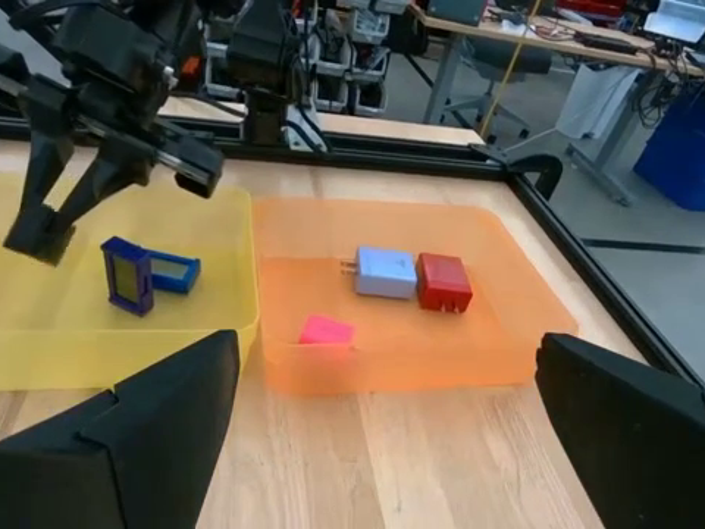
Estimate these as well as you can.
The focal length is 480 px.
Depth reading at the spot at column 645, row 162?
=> 305.6 cm.
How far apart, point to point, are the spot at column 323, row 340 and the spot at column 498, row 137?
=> 297.2 cm.
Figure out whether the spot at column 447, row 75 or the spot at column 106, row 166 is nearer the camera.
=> The spot at column 106, row 166.
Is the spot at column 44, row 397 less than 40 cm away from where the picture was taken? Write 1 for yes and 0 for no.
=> 1
